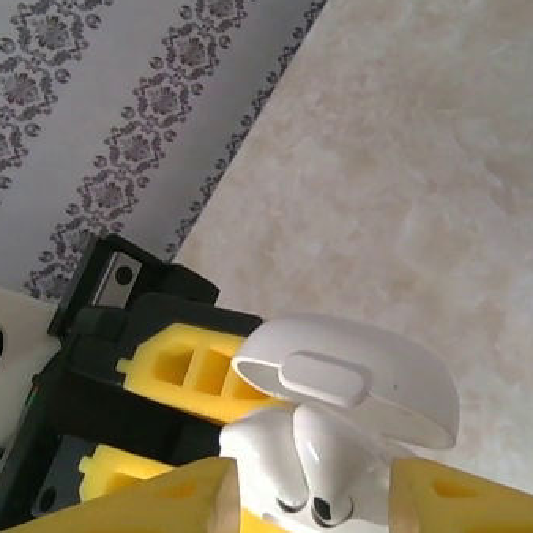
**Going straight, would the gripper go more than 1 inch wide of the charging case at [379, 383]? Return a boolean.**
false

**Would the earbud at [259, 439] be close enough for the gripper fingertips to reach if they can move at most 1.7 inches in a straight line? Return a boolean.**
true

